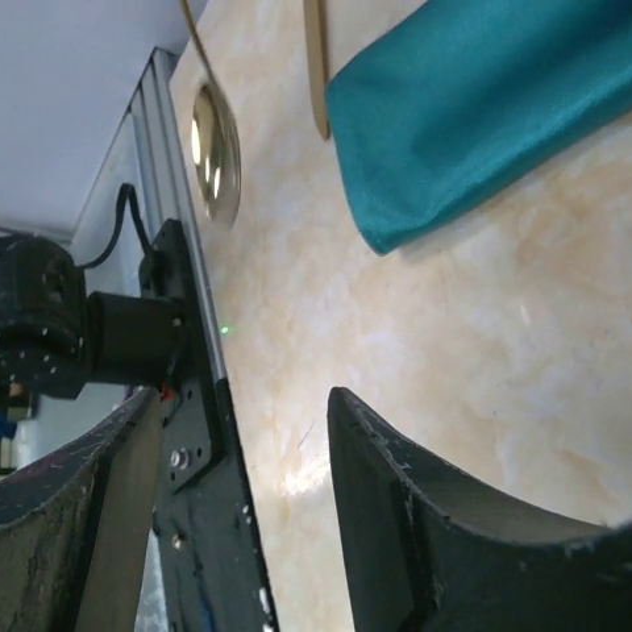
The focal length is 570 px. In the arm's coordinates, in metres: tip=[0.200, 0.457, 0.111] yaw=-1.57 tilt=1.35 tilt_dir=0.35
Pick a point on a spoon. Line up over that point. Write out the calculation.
Spoon: pixel (215, 137)
Going straight down, the gripper lands at: (478, 422)
Gap right in the image ≈ -0.192 m
Gap up in the image ≈ 0.222 m
Image right, in the arm's axes = (cos(yaw), sin(yaw)) = (cos(-1.57), sin(-1.57)) = (0.001, -1.000)
Image up, in the arm's axes = (-sin(yaw), cos(yaw)) = (1.000, 0.001)
Move = gap right × image right + gap up × image up = -0.192 × (0.001, -1.000) + 0.222 × (1.000, 0.001) = (0.222, 0.192) m
Goal = tip + move = (0.200, 0.457) + (0.222, 0.192) = (0.422, 0.649) m
Distance to move = √(0.222² + 0.192²) = 0.294 m
Lined up before the move (within 0.02 m)? 0.294 ≥ 0.02, so no
